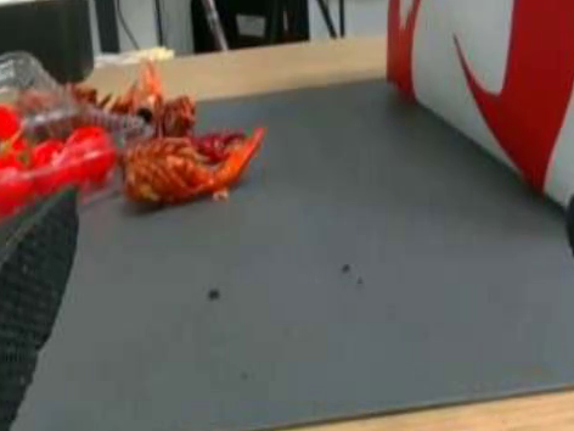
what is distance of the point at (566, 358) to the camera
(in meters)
0.211 meters
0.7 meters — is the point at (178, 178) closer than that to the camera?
Yes
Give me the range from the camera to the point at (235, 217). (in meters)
0.334 meters
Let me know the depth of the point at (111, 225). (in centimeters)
34.0 centimeters
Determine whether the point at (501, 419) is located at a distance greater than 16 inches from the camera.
No
